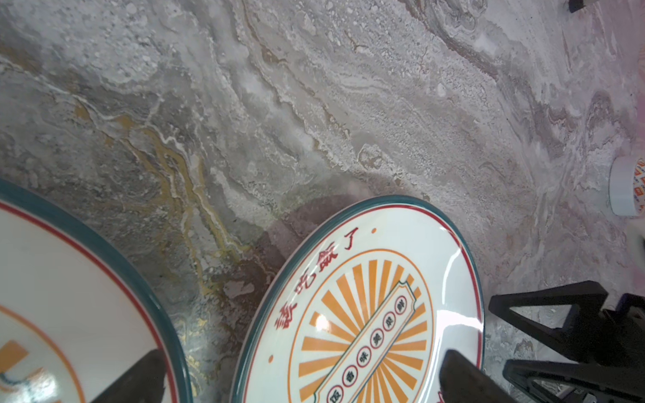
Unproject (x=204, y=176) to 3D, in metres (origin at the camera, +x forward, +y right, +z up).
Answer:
(0.134, -0.058, 0.011)

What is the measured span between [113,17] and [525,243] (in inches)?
15.22

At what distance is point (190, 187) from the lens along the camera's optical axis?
0.428 ft

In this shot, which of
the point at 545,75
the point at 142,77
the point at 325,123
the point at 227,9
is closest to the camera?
the point at 142,77

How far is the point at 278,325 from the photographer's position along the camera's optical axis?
14.2 centimetres

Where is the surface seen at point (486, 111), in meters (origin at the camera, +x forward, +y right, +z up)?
(0.275, 0.149, 0.077)

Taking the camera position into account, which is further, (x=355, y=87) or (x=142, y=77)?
(x=355, y=87)

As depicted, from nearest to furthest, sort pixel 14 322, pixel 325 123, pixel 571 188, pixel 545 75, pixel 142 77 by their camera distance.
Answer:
pixel 14 322
pixel 142 77
pixel 325 123
pixel 545 75
pixel 571 188

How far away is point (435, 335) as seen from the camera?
22.7 cm

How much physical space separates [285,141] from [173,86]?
6.0 centimetres

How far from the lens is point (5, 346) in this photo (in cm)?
9.1

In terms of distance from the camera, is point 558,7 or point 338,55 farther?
point 558,7

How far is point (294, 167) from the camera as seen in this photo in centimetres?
16.2

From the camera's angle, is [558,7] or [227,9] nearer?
[227,9]

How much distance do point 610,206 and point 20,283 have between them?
2.227 ft

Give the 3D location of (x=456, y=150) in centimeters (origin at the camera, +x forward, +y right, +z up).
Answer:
(25.0, 11.2, 4.0)

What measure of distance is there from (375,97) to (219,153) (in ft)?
0.372

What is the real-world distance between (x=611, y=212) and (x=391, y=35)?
50.9cm

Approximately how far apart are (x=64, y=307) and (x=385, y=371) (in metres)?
0.185

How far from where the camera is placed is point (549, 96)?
0.351 meters

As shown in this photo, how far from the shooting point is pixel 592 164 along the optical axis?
1.423 feet

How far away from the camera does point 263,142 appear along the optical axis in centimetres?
15.1

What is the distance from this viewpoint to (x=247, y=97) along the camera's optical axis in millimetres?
146
